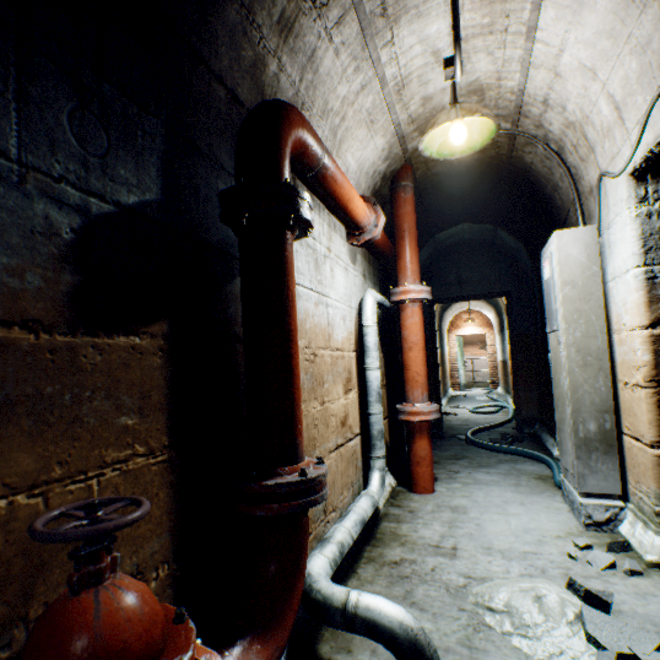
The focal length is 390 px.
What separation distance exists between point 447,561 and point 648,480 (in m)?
1.21

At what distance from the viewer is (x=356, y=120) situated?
2730 mm

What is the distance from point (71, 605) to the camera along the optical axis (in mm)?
681

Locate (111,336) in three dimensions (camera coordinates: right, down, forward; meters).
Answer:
(-0.55, 0.02, 0.96)

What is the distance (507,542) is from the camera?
2.41 meters

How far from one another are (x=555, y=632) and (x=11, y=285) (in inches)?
84.5

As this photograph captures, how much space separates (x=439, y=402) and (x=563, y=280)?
4073 mm

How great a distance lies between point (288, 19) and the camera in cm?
185

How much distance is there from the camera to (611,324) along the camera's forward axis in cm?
268

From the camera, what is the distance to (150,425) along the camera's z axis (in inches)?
41.2

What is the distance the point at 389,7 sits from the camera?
86.2 inches

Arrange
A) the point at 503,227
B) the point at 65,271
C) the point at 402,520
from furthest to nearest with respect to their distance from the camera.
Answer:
1. the point at 503,227
2. the point at 402,520
3. the point at 65,271

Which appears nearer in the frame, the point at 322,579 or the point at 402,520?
the point at 322,579

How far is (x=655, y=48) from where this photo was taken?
1.81 m

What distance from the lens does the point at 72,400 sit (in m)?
0.85

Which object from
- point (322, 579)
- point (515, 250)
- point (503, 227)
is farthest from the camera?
point (515, 250)

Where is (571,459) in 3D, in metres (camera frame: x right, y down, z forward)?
(1.63, 0.88, 2.68)

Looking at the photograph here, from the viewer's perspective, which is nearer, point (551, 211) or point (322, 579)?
point (322, 579)

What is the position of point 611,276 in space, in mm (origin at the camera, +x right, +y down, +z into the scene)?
(1804, -332, 2630)

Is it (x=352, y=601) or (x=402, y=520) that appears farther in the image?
(x=402, y=520)

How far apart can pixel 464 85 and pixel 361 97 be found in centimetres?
83

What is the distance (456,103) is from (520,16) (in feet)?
1.59

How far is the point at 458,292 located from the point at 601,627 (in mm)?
5496
